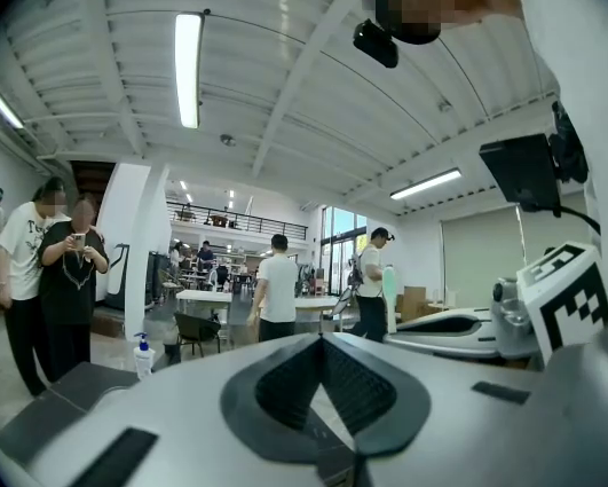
Tell me the distance from the camera to the surface at [297, 227]. Use a full sentence.
From where the picture was taken, the surface at [297, 227] is about 4.75m away.
Is it the surface at [423, 257] or the surface at [464, 201] that's farther from the camera? Use a full sentence.
Of the surface at [423, 257] and the surface at [464, 201], the one with the larger depth is the surface at [423, 257].
I'd like the distance from the camera to the surface at [203, 298]. Use a full sentence.
The camera depth at the surface at [203, 298] is 1.85m.
Can you tell me which is farther away, the surface at [168, 293] or the surface at [364, 118]? Use a full sentence.
Looking at the surface at [168, 293] and the surface at [364, 118], the one further back is the surface at [168, 293].
So how far away from us is the surface at [223, 205] in this picture? Use a full sentence.
The z-distance from the camera to the surface at [223, 205] is 4.26m.
Give me the direct distance from the surface at [464, 201] to the surface at [297, 227]. Use a full sentence.
The segment joining the surface at [464, 201] and the surface at [297, 227] has a length of 3.96m.
